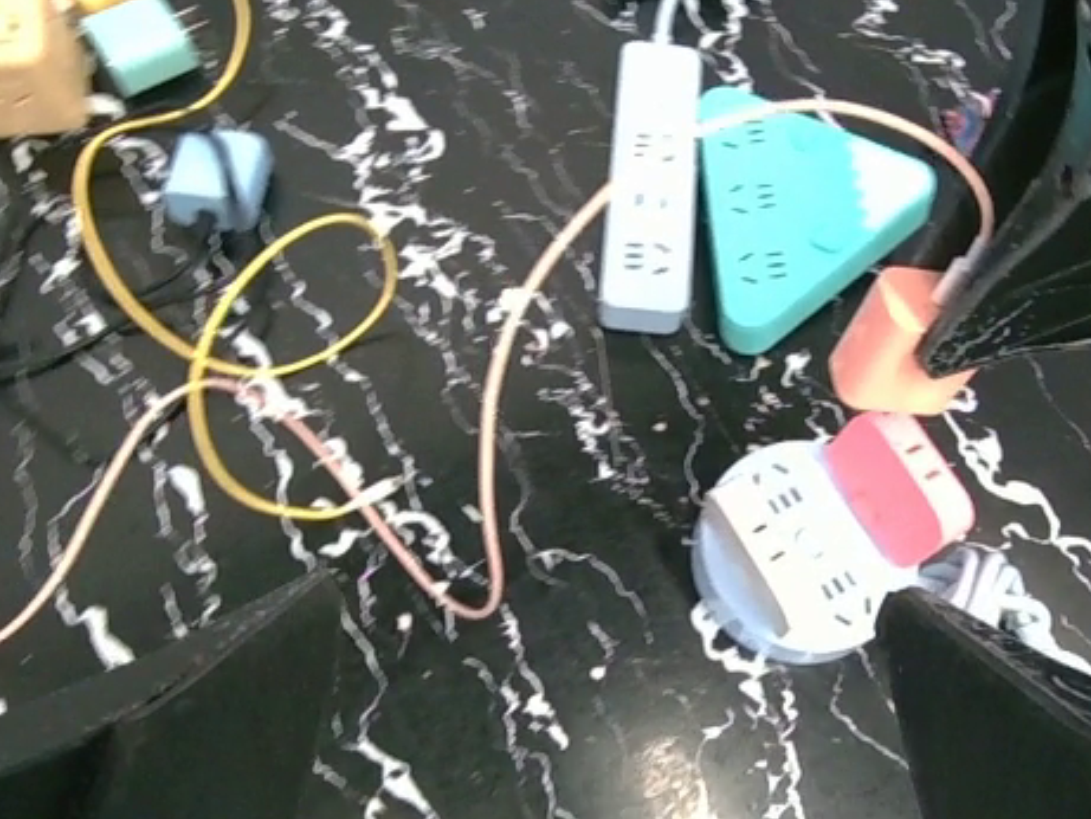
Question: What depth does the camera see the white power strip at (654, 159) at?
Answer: Estimated at 48.9 centimetres.

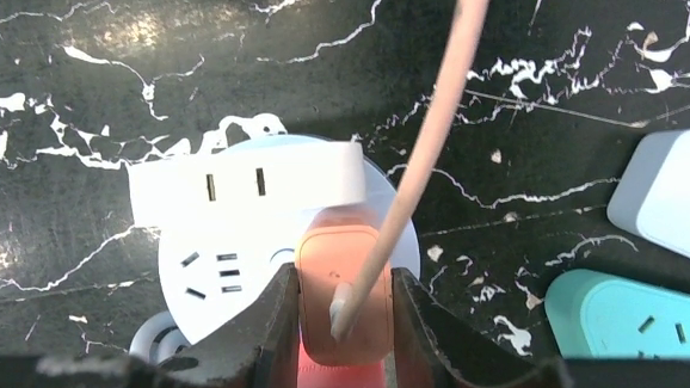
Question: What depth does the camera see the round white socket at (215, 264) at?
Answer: Estimated at 17.6 centimetres.

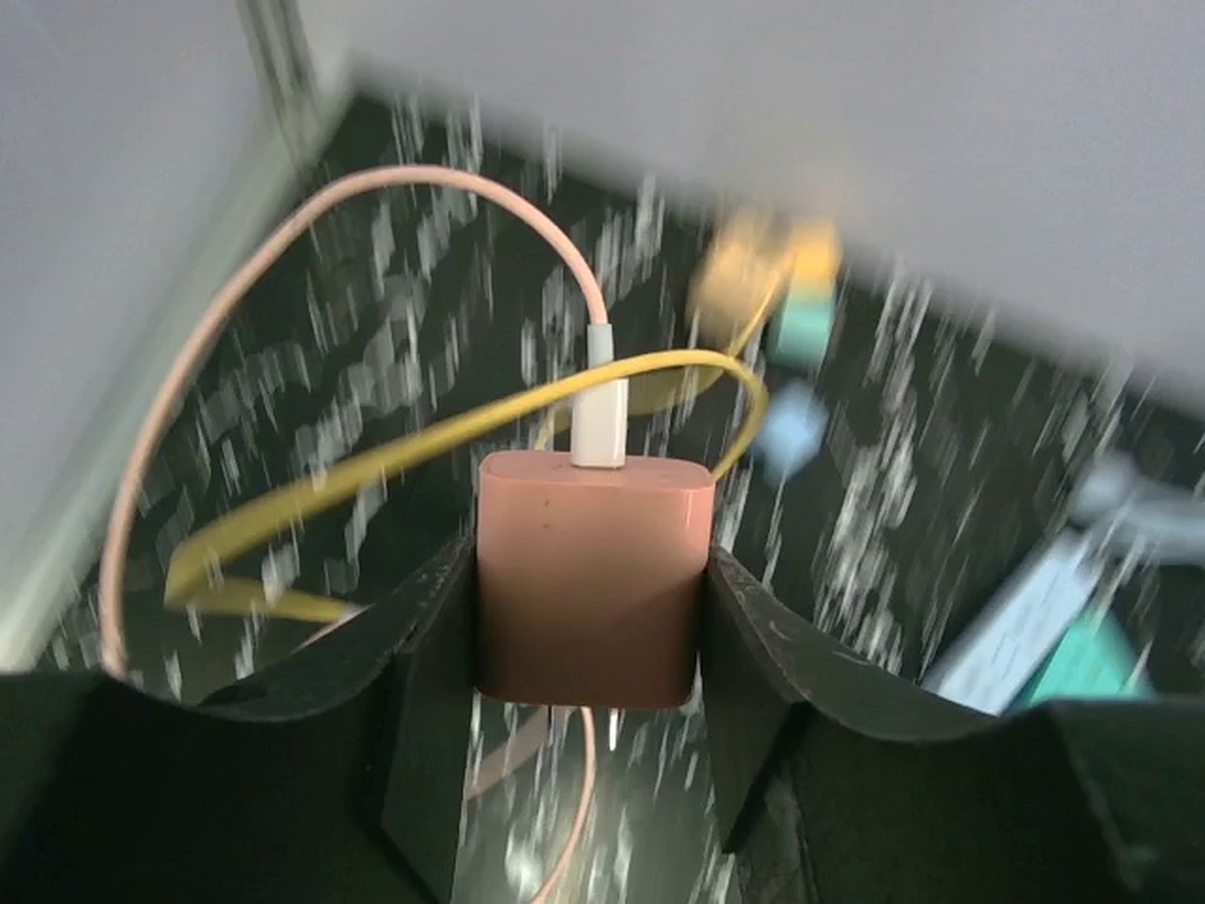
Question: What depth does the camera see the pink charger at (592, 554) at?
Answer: Estimated at 12.6 centimetres.

